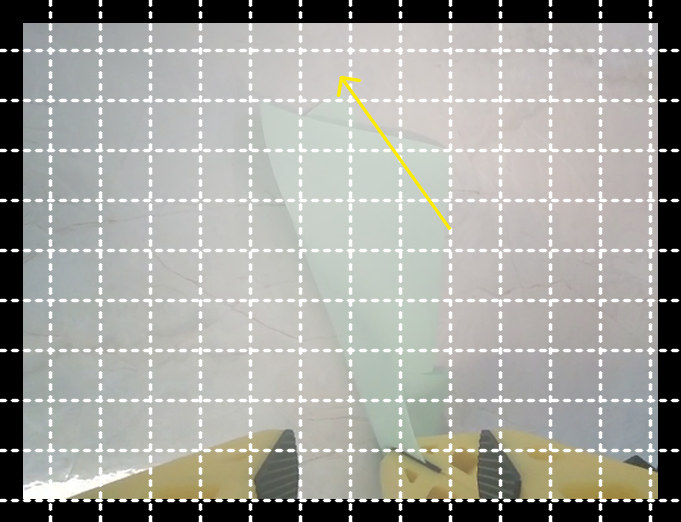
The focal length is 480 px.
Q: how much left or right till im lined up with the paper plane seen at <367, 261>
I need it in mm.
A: 7 mm left
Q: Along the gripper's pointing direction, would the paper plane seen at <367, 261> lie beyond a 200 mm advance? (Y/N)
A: N
